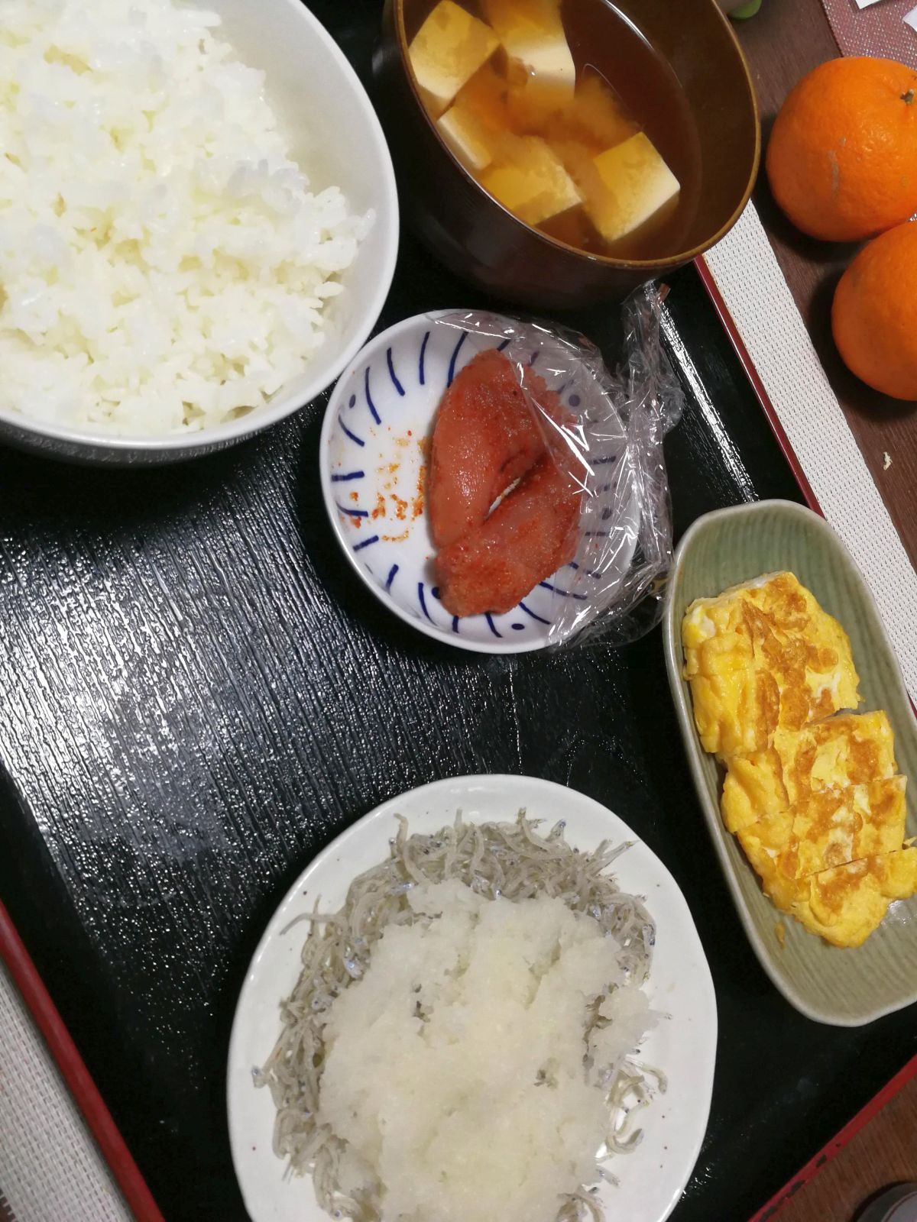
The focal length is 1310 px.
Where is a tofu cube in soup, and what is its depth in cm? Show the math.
Position in the image: (532, 181)
Edge pixels: (503, 160), (575, 207)
Span in the image = √((575 − 503)² + (207 − 160)²) = 86 px
Actual span ≈ 2.3 cm
Distance from the camera = focal length × actual span / span in the image = 1310 × 2.3 / 86 = 35.0 cm
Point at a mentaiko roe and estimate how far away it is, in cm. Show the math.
Position in the image: (488, 472)
Edge pixels: (498, 352), (498, 614)
Span in the image = 614 − 352 = 262 px
Actual span ≈ 7.4 cm
Distance from the camera = focal length × actual span / span in the image = 1310 × 7.4 / 262 = 37.0 cm
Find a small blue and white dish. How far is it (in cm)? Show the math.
Position in the image: (396, 484)
Edge pixels: (370, 342), (462, 648)
Span in the image = √((462 − 370)² + (648 − 342)²) = 320 px
Actual span ≈ 9.0 cm
Distance from the camera = focal length × actual span / span in the image = 1310 × 9.0 / 320 = 36.8 cm
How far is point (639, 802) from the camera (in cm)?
38.1
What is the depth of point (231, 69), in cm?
31.8
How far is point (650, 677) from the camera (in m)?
0.39
